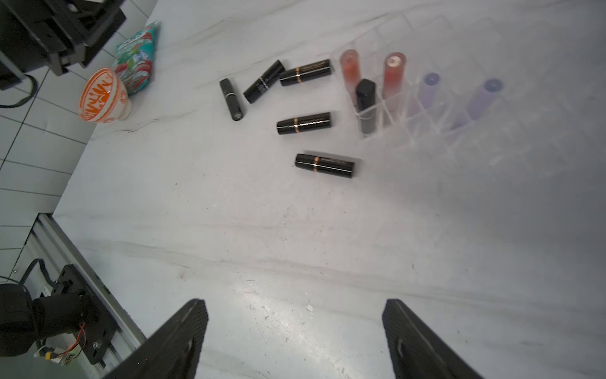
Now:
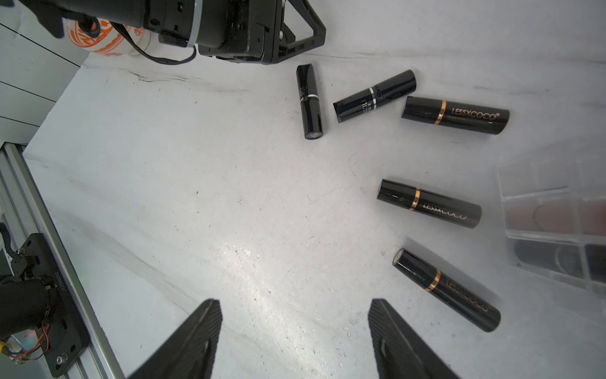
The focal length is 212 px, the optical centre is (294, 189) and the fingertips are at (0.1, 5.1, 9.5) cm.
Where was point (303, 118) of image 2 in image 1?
[229, 108]
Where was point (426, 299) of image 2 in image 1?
[320, 179]
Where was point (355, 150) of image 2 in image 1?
[264, 115]
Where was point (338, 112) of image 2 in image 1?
[247, 97]
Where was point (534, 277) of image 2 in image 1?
[373, 139]
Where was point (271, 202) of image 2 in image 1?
[223, 167]
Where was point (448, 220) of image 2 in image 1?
[319, 128]
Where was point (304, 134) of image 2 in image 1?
[232, 117]
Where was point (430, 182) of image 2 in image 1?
[303, 113]
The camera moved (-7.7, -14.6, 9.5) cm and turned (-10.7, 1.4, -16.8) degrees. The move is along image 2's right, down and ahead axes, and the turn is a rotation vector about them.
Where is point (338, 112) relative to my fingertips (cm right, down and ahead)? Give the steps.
Same point in image 1: (247, 97)
Lens distortion: small
With the camera's turn undone = (247, 97) rotated by (10.7, -1.4, 16.8) degrees = (274, 33)
Shift in y = 33 - 112 = -79 px
Pixels from centre = 33 - 189 = -156 px
Depth = (focal length · move down - pixels from centre · move ahead) / shift = (212 · (-14.6) - (-156) · 9.5) / (-79) = (-3095.2 - (-1482)) / (-79) = -1613.2 / (-79) = 20.4 cm
Right of the camera ≈ 4.3 cm
Down from the camera ≈ -6.9 cm
Offset = (right, down, depth) - fingertips = (4.3, -6.9, 20.4) - (0.1, 5.1, 9.5) = (4.2, -12.0, 10.9) cm
Between the fingers? no
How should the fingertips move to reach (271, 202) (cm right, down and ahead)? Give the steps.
Same point in image 1: (223, 167)
Lens distortion: small
With the camera's turn undone = (223, 167) rotated by (10.7, -1.4, 16.8) degrees = (230, 104)
Shift in y = 104 - 202 = -98 px
Pixels from centre = 104 - 189 = -85 px
Depth = (focal length · move down - pixels from centre · move ahead) / shift = (212 · (-14.6) - (-85) · 9.5) / (-98) = (-3095.2 - (-807.5)) / (-98) = -2287.7 / (-98) = 23.3 cm
Right of the camera = (x - centre x) · depth / focal length = (271 - 294) · 23.3 / 212 = -2.5 cm
Down from the camera = (y - centre y) · depth / focal length = (202 - 189) · 23.3 / 212 = 1.4 cm
Offset = (right, down, depth) - fingertips = (-2.5, 1.4, 23.3) - (0.1, 5.1, 9.5) = (-2.6, -3.7, 13.8) cm
Between the fingers? no
